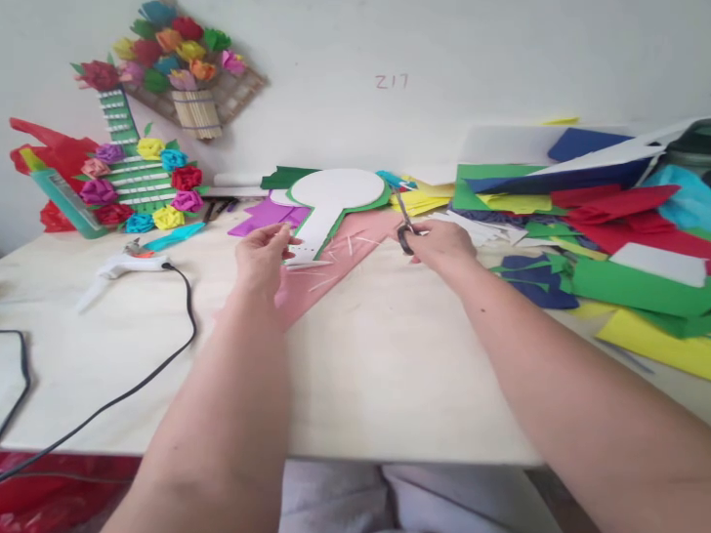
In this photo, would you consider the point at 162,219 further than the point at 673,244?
Yes

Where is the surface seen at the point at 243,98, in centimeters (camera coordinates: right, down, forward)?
(-23.5, -46.5, 58.3)

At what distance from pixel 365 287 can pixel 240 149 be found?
55.8 centimetres

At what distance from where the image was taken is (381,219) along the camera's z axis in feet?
1.80

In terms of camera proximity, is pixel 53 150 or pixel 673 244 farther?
pixel 53 150

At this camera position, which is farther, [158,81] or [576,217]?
[158,81]

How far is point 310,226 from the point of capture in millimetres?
513

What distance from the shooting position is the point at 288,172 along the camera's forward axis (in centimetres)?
68.9

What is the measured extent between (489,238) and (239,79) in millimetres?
612

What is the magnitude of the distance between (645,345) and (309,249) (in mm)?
384

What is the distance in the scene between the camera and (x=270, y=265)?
0.33 meters

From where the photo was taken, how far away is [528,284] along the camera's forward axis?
39.8 cm

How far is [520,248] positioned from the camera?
1.549ft

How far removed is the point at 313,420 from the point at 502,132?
2.543ft

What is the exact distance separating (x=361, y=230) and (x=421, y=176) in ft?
1.08

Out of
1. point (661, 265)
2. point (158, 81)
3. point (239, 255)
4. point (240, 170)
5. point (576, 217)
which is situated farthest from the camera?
point (240, 170)

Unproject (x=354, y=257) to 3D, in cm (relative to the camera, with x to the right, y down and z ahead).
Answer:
(-0.5, -1.9, 45.1)

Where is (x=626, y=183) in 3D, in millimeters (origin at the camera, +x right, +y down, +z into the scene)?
(393, -166, 500)

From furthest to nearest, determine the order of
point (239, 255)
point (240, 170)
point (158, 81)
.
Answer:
point (240, 170), point (158, 81), point (239, 255)

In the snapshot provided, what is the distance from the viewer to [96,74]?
467 millimetres

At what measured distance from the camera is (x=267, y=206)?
1.997 ft

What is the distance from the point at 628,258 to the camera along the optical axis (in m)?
0.41

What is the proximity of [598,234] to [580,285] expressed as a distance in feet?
0.40
